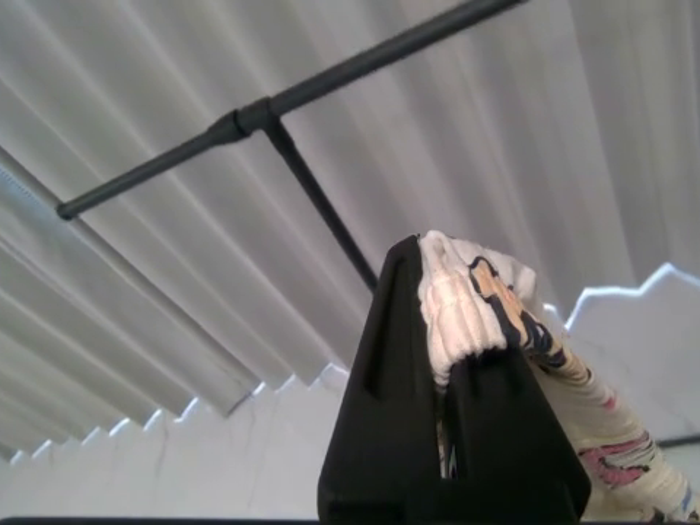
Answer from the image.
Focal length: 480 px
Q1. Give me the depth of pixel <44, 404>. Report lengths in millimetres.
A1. Around 2085 millimetres

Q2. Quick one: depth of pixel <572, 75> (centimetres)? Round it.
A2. Around 102 centimetres

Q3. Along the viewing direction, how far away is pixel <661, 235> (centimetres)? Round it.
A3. Around 129 centimetres

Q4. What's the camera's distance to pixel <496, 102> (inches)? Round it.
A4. Around 43 inches

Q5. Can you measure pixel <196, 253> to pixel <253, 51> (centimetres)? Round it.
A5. Around 64 centimetres

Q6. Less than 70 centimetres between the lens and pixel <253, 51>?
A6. No

